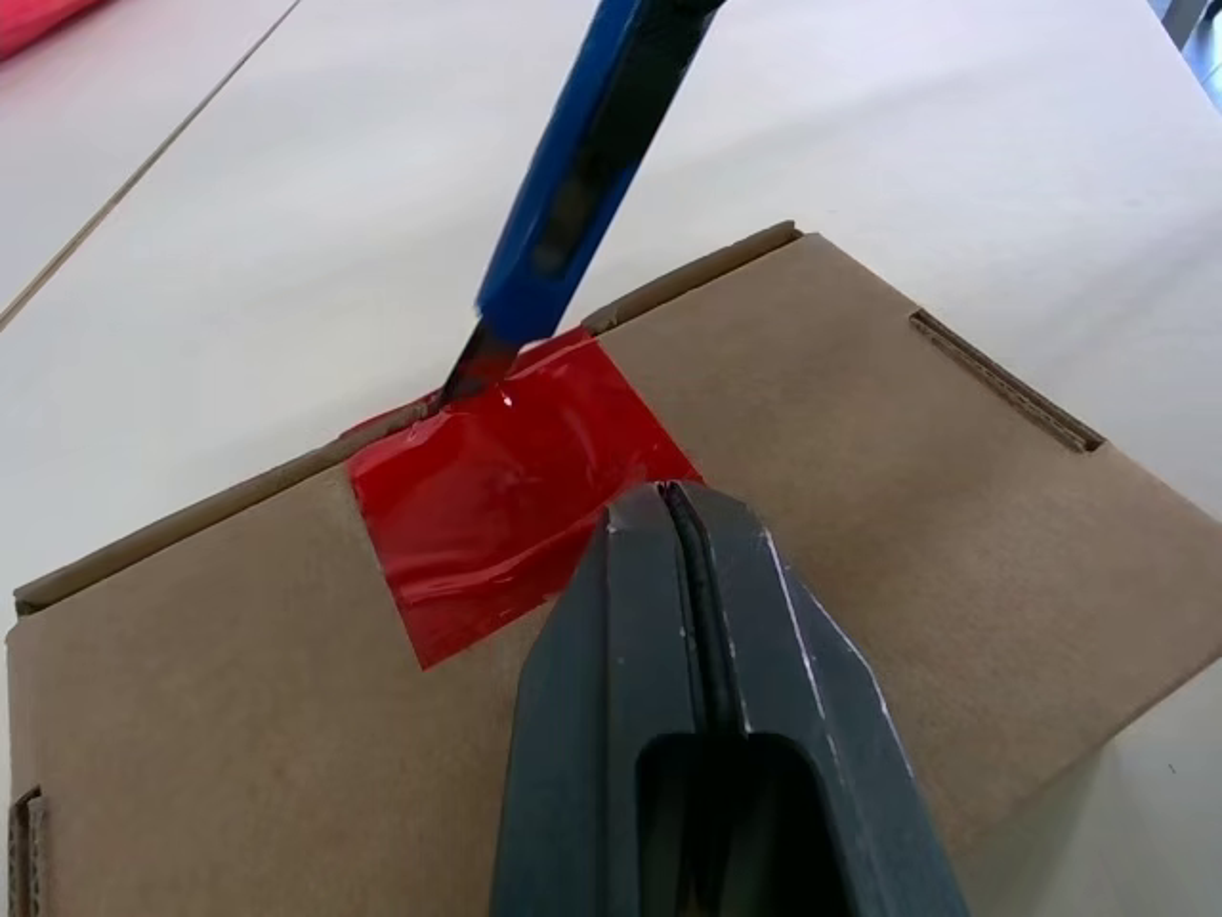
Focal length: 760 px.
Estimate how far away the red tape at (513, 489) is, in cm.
11.6
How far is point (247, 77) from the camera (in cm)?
33.4
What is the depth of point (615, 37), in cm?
8.6
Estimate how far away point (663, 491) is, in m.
0.092
